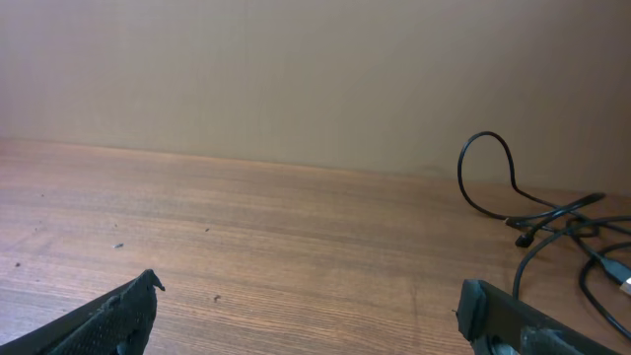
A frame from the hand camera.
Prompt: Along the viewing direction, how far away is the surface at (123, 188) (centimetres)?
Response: Around 53 centimetres.

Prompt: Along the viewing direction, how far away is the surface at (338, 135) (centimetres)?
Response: Around 61 centimetres.

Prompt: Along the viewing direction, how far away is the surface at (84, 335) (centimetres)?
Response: Around 6 centimetres.

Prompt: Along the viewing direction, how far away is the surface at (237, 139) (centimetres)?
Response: Around 64 centimetres.

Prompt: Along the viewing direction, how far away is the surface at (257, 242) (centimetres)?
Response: Around 41 centimetres.

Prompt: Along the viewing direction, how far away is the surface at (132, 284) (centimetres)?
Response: Around 8 centimetres.

